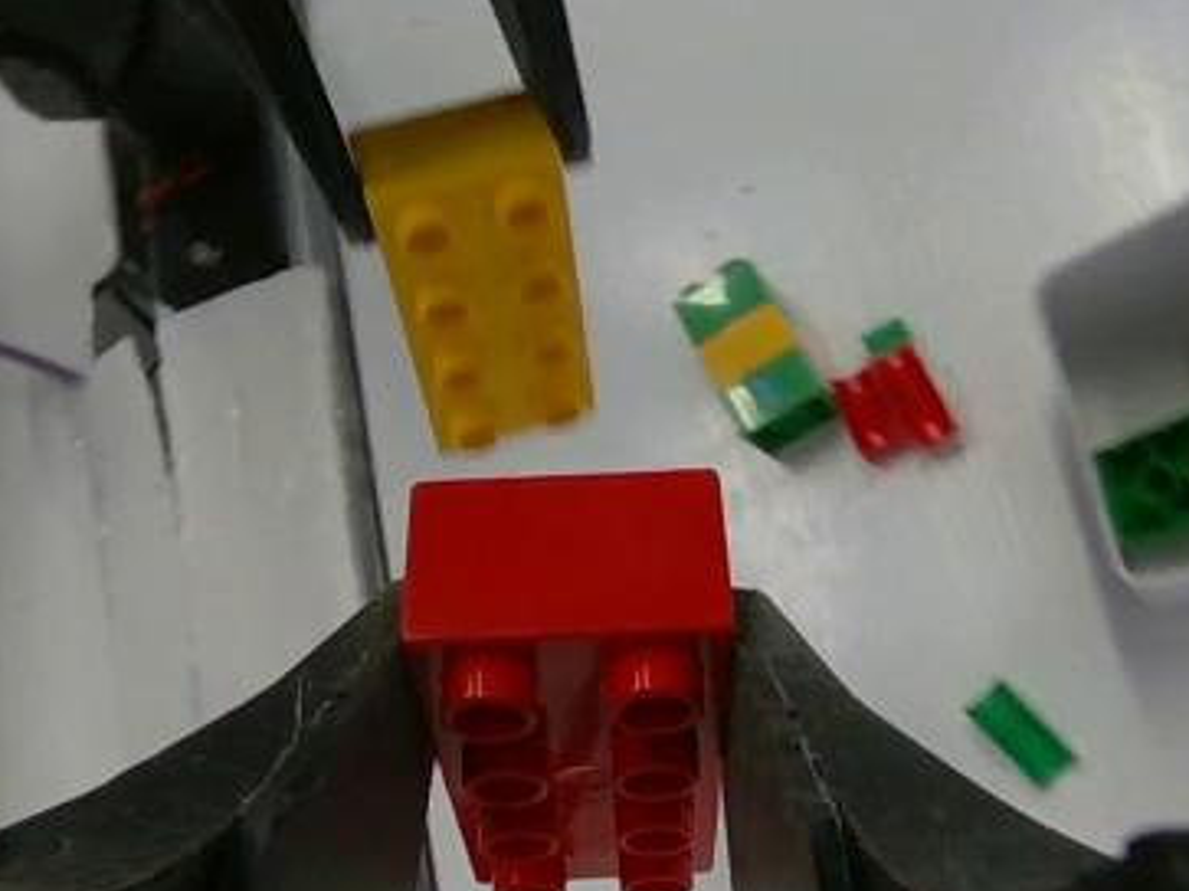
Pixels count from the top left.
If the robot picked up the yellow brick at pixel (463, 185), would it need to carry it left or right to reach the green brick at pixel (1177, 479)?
right
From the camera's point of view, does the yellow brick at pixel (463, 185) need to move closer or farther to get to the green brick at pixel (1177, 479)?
farther
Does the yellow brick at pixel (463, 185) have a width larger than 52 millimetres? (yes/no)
no
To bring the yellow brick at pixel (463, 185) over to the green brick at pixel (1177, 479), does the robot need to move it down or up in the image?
down
